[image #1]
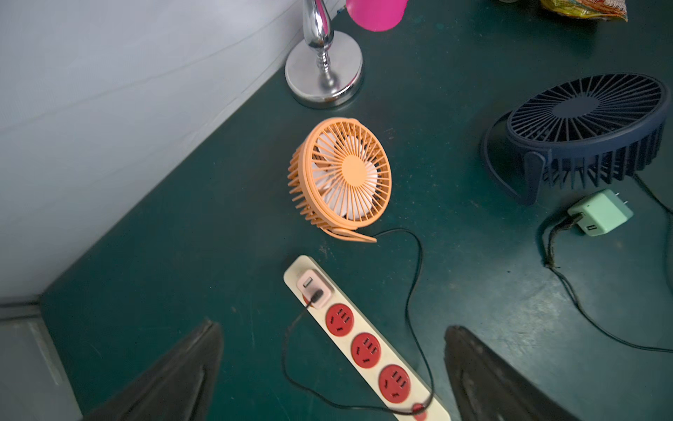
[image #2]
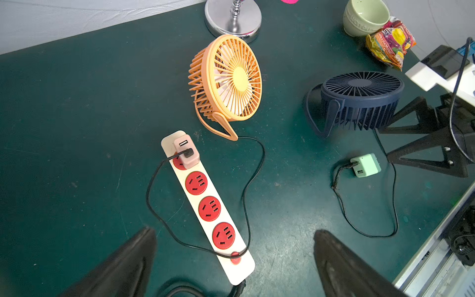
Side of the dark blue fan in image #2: right.
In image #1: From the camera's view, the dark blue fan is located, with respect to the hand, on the right.
